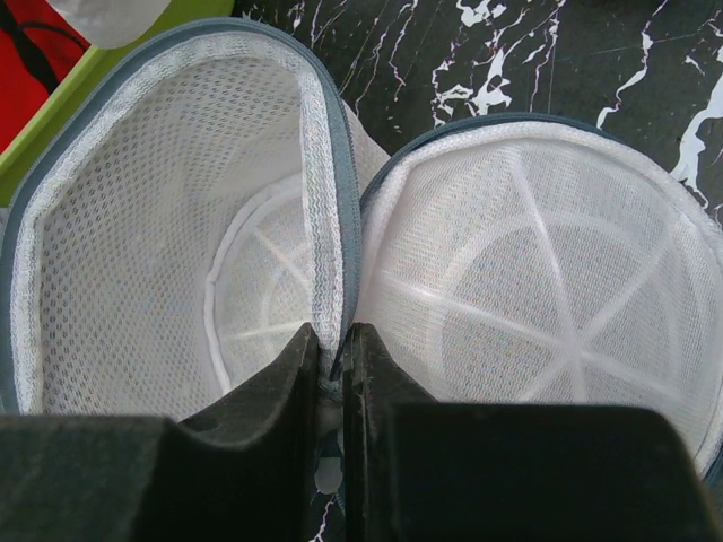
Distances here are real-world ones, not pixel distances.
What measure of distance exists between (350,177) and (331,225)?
15mm

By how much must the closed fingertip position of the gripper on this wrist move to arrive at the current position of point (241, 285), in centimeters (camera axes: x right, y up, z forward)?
(-5.2, 1.2, 9.5)

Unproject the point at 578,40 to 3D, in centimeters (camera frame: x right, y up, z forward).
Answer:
(10.3, 10.9, 23.1)

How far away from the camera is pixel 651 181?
17.6cm

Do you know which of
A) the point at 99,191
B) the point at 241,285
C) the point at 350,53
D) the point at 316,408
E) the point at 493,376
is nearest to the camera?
the point at 316,408

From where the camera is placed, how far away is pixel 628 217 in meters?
0.172

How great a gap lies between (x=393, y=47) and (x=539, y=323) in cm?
19.9

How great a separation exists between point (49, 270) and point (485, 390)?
167mm

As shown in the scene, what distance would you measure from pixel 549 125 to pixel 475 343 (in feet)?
0.258

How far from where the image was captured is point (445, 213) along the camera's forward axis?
0.163 m

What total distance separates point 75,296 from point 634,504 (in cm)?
21.0

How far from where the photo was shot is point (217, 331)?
24.3 cm

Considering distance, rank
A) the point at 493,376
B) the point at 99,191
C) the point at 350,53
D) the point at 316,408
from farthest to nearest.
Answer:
the point at 350,53, the point at 99,191, the point at 493,376, the point at 316,408

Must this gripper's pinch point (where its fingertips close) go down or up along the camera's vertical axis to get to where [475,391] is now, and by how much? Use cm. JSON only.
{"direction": "down", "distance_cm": 2.0}

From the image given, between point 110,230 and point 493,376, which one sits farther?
point 110,230

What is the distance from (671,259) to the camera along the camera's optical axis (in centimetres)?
17.4

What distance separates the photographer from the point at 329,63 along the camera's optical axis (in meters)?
0.316

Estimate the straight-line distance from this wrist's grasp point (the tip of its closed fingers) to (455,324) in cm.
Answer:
4.0

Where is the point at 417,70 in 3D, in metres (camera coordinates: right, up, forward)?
(0.032, 0.114, 0.278)

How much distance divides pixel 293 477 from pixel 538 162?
5.39 inches

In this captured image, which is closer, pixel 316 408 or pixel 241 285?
pixel 316 408

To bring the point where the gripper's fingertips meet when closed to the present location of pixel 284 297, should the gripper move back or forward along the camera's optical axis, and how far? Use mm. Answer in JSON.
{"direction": "forward", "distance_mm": 91}

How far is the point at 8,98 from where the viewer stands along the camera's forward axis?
44.1 centimetres

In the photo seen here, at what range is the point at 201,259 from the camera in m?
0.237

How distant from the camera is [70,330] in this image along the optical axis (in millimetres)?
193

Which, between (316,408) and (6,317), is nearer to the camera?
(316,408)

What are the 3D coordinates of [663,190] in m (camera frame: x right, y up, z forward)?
(0.110, 0.029, 0.177)
